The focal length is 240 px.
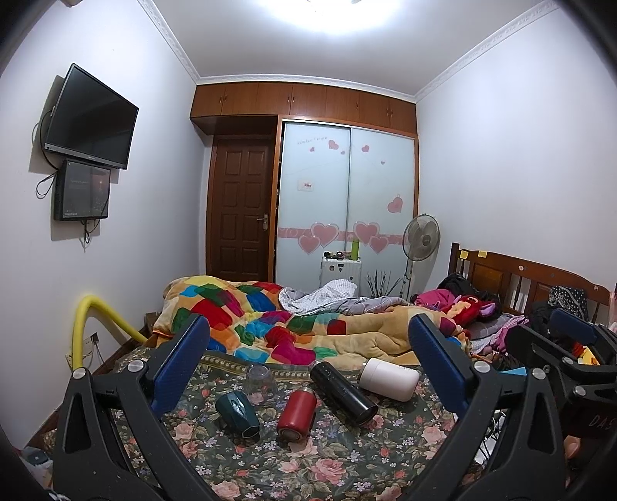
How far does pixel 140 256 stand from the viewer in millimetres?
1498

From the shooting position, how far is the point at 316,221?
236.3cm

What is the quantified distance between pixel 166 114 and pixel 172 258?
1391 millimetres

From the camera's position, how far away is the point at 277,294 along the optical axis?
4.191 ft

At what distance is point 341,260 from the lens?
6.977ft

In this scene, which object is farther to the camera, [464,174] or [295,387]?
[464,174]

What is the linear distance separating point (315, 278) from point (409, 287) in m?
0.977

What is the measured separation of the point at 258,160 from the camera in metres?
2.807

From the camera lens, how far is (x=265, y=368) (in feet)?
1.548

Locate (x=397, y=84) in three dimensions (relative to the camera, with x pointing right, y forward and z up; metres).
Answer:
(0.971, 2.016, 1.792)

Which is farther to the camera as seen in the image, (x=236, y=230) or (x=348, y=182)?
(x=236, y=230)

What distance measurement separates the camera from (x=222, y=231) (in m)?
2.875

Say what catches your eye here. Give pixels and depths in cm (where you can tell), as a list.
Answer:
- floral-cloth table (347, 459)
- black flask (343, 392): 43.1 cm
- dark green cup (237, 409): 35.8 cm
- clear glass (261, 384)
- yellow tube (78, 330)
- red cup (297, 414): 36.7 cm

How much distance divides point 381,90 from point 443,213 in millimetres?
1546

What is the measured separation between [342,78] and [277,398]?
272.7 centimetres

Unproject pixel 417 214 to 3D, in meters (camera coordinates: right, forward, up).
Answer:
(1.188, 2.410, 0.378)

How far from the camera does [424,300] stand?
4.869ft

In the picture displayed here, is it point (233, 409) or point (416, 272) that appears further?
point (416, 272)
